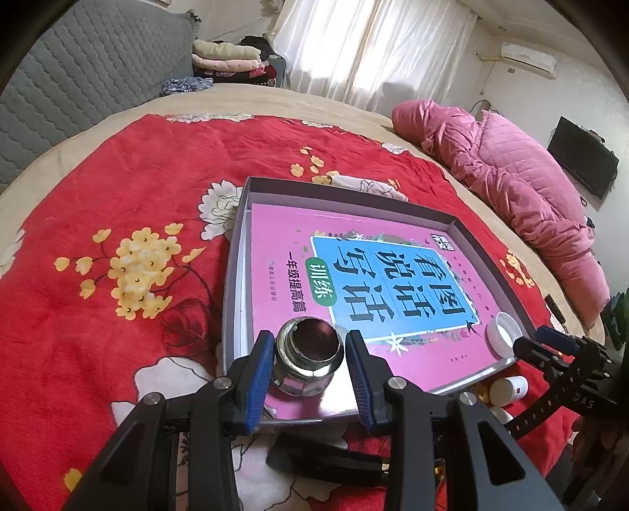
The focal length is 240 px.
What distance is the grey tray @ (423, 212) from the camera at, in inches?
11.8

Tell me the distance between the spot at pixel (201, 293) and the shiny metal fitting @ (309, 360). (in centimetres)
9.2

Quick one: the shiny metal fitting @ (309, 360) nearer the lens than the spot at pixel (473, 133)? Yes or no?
yes

